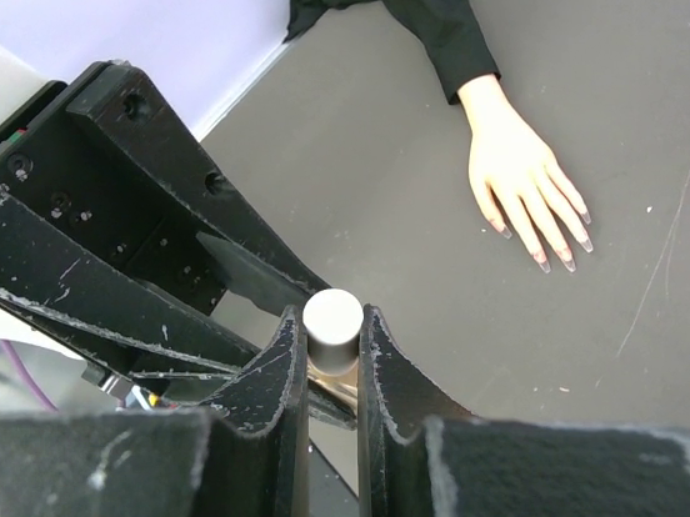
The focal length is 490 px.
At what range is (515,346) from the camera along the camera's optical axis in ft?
1.558

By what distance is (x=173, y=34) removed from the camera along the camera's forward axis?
676 mm

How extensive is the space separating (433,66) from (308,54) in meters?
0.190

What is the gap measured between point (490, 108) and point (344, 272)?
9.53 inches

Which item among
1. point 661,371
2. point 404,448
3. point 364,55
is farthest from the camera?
point 364,55

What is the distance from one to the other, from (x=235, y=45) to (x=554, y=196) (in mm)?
537

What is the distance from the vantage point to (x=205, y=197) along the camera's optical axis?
0.497 ft

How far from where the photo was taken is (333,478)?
48.5cm

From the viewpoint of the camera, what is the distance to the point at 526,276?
0.494 m

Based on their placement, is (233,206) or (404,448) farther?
(233,206)

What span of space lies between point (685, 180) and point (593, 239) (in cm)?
10.7

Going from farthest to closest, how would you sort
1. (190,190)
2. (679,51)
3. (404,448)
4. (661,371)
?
(679,51) → (661,371) → (190,190) → (404,448)

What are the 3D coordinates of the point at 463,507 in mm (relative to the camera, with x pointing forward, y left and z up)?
(33, -8, -17)

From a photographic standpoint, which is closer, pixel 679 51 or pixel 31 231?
pixel 31 231

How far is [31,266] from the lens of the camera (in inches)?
4.76

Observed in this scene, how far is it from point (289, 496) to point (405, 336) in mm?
455

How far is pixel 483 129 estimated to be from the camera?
0.522 m

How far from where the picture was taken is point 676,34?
1.741ft

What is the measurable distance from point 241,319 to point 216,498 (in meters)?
0.555

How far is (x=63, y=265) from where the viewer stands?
126mm

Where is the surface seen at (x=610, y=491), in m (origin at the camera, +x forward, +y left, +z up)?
(0.032, -0.017, -0.015)

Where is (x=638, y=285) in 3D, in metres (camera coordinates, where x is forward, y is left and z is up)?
(0.458, -0.278, -0.025)
